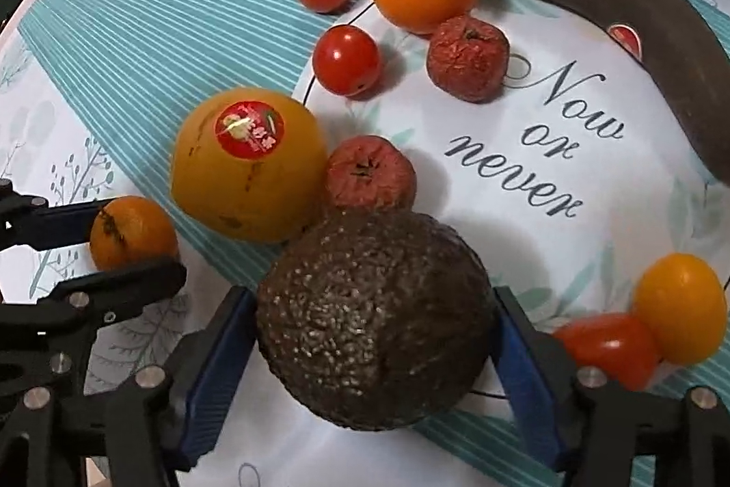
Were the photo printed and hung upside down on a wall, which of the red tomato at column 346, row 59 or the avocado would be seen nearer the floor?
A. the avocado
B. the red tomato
B
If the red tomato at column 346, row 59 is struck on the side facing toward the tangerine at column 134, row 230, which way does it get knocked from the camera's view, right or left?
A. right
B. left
A
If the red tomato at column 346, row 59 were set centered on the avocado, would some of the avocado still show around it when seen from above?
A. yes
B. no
A
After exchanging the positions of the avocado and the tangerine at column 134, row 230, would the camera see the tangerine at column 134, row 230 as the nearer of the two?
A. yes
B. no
A
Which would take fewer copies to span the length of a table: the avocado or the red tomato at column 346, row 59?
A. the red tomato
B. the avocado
B
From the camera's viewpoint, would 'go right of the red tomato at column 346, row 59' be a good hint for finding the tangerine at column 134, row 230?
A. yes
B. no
B
